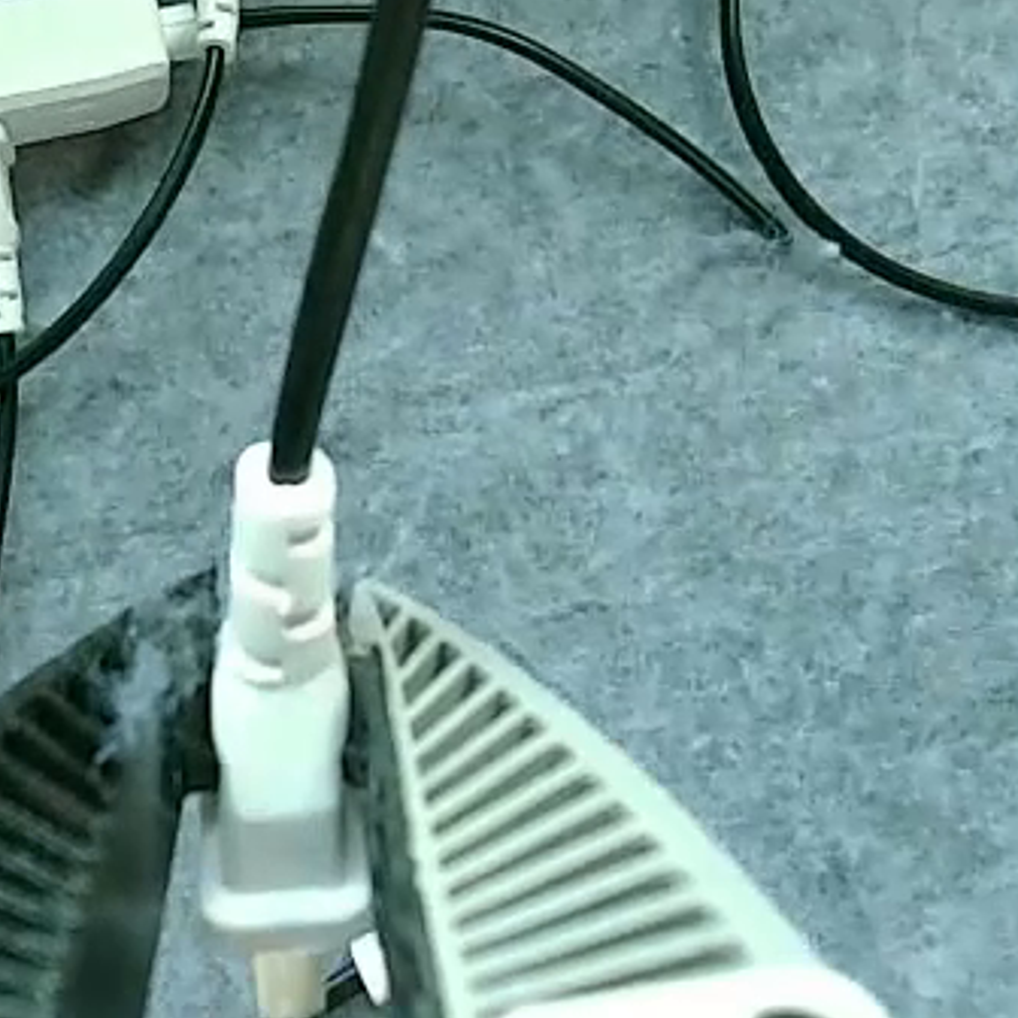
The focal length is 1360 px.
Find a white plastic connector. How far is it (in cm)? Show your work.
Location: (289, 886)
Edges: (213, 734), (343, 734)
Apparent span = 343 - 213 = 130 px
Actual span ~ 1.1 cm
Distance from the camera = focal length * actual span / apparent span = 1360 * 1.1 / 130 = 11.5 cm
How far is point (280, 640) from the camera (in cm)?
10.9
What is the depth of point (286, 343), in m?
0.272
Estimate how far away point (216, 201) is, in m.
0.275
